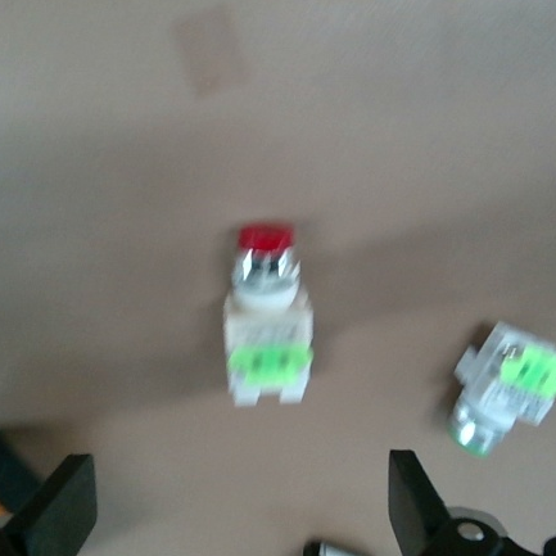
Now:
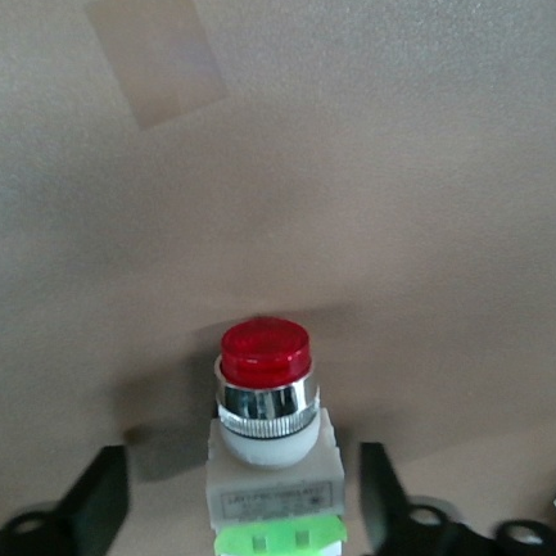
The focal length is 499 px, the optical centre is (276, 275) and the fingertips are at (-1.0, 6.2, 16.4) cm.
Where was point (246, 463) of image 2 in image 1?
[249, 311]
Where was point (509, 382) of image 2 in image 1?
[420, 279]
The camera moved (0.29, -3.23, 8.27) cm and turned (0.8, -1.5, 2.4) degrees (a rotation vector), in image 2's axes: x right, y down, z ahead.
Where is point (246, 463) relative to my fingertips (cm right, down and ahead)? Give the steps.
Same point in image 1: (249, 311)
Lens distortion: small
With the camera's turn undone = (249, 311) rotated by (-0.8, 1.5, -2.4) degrees = (264, 319)
Disparity in y = 319 - 463 = -144 px
Pixels from centre = 319 - 275 = 44 px
Depth = (focal length · move down - pixels from centre · move ahead) / disparity = (499 · (-3.23) - 44 · 8.27) / (-144) = (-1611.77 - 363.88) / (-144) = -1975.65 / (-144) = 13.7 cm
Right of the camera = (x - centre x) · depth / focal length = (246 - 276) · 13.7 / 499 = -0.8 cm
Down from the camera = (y - centre y) · depth / focal length = (463 - 275) · 13.7 / 499 = 5.2 cm
From the fingertips = (right, down, depth) - fingertips = (-0.8, 5.2, 13.7) - (-1.0, 6.2, 16.4) = (0.2, -1.0, -2.7) cm
Would the fingertips close on that exact spot? maybe
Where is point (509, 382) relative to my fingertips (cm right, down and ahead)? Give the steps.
Same point in image 1: (420, 279)
Lens distortion: small
With the camera's turn undone = (420, 279) rotated by (-0.8, 1.5, -2.4) degrees = (434, 280)
Disparity in y = 280 - 382 = -102 px
Pixels from centre = 280 - 275 = 5 px
Depth = (focal length · move down - pixels from centre · move ahead) / disparity = (499 · (-3.23) - 5 · 8.27) / (-102) = (-1611.77 - 41.35) / (-102) = -1653.12 / (-102) = 16.2 cm
Right of the camera = (x - centre x) · depth / focal length = (509 - 276) · 16.2 / 499 = 7.6 cm
Down from the camera = (y - centre y) · depth / focal length = (382 - 275) · 16.2 / 499 = 3.5 cm
From the fingertips = (right, down, depth) - fingertips = (7.6, 3.5, 16.2) - (-1.0, 6.2, 16.4) = (8.6, -2.7, -0.2) cm
Would the fingertips close on that exact spot? no
